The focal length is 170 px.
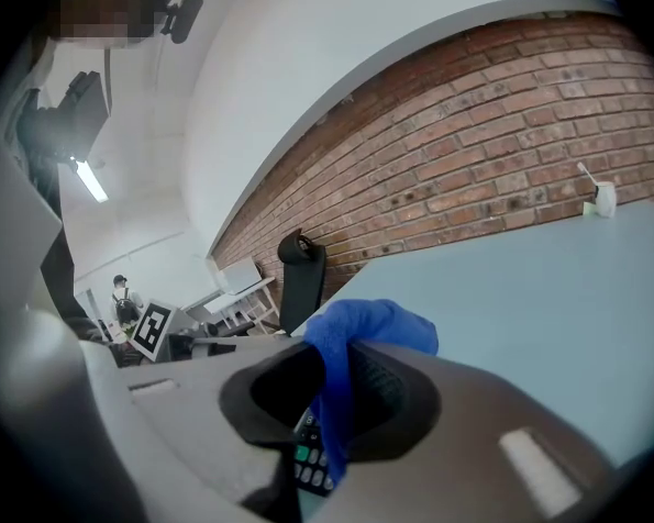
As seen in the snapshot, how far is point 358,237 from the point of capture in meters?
0.76

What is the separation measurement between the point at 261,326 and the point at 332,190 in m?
1.93

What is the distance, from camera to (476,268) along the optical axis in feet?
1.04

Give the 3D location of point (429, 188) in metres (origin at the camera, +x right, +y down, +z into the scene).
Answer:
(0.354, -0.253, 0.487)

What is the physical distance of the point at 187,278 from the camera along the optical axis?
271.4 cm

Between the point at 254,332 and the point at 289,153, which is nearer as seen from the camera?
the point at 289,153

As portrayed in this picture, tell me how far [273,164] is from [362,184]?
571 millimetres

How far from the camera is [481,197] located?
1.265 feet

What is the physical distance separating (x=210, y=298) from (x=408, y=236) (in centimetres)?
342.5

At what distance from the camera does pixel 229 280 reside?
134.4 cm

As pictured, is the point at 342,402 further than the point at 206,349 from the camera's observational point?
No

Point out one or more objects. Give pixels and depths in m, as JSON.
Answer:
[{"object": "cloth", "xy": [366, 324], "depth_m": 0.107}]

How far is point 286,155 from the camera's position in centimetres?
83.6

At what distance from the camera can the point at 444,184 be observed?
0.45 metres

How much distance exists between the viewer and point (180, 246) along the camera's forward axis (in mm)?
2700

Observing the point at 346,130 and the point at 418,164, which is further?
the point at 346,130

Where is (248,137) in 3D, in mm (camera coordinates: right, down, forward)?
(-463, -712, 779)

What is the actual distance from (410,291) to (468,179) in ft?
1.37
